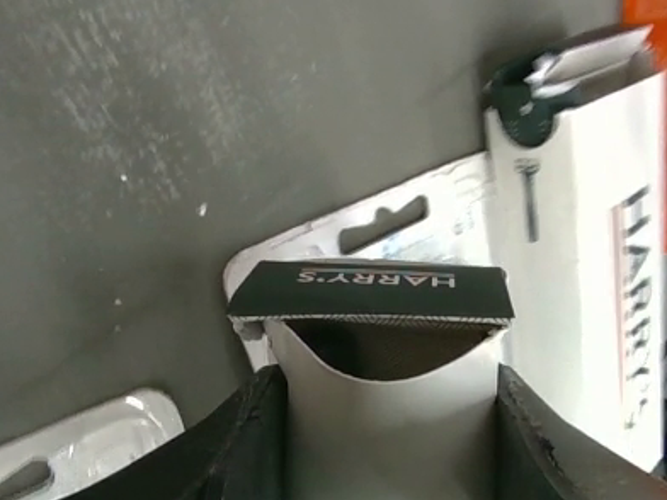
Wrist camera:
> Find the depth of the spot at pixel (543, 288). Roughly is fine.
216 millimeters
> How far from the camera would you say the spot at pixel (383, 189) is? Roughly is fine.
199 millimeters
> Is the spot at pixel (264, 460) nearer the camera than the spot at pixel (62, 159), or is it the reverse?
The spot at pixel (264, 460)
> What distance is the spot at pixel (620, 77) from the camera at? Roughly is fine.
208 millimeters
> the camera and the spot at pixel (65, 388) less than 300 millimeters apart? Answer yes or no.
Yes
